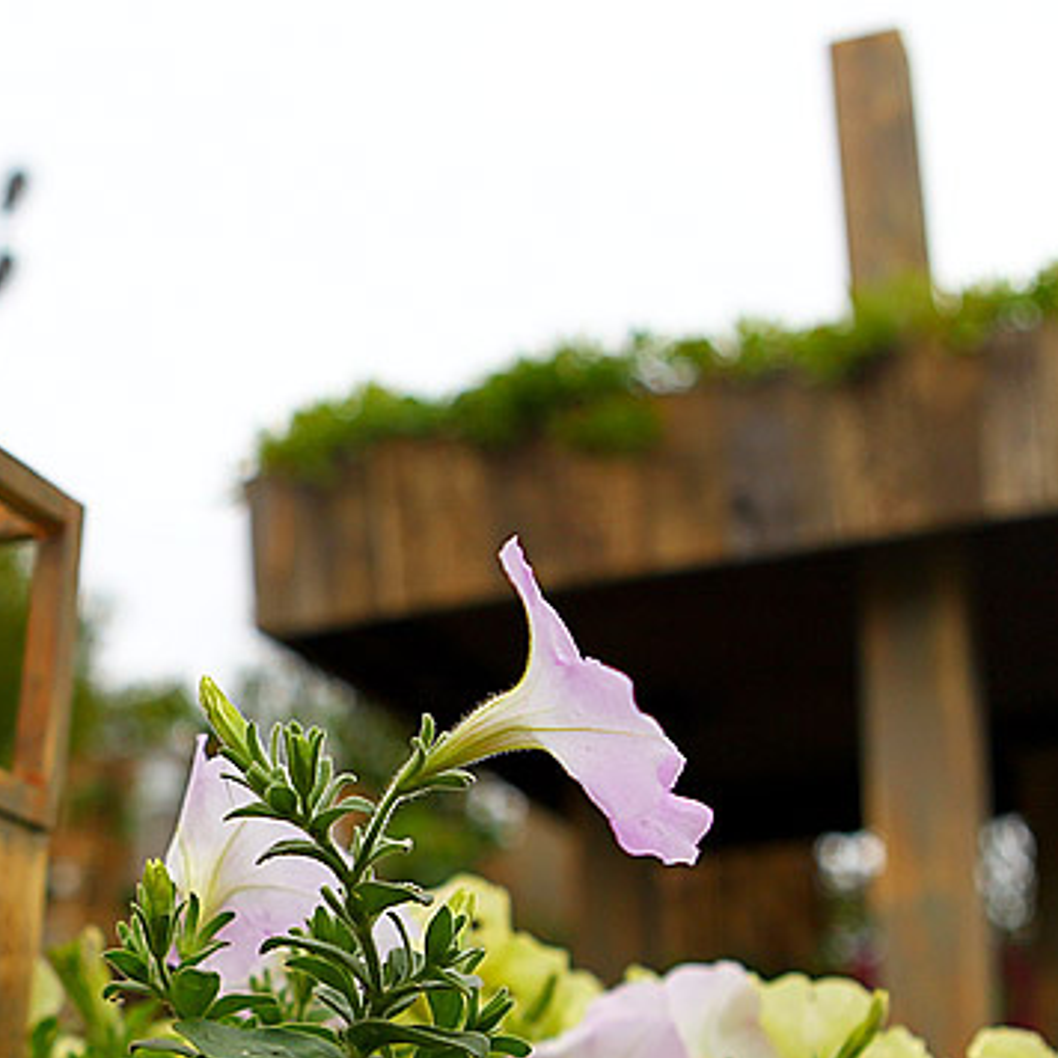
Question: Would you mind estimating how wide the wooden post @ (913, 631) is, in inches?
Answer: 3.8 in

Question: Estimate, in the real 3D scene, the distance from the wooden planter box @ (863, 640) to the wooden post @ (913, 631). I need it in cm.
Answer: 5.6 cm

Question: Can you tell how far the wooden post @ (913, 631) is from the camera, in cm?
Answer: 240.1 cm

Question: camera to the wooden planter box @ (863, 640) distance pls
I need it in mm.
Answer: 2443 mm

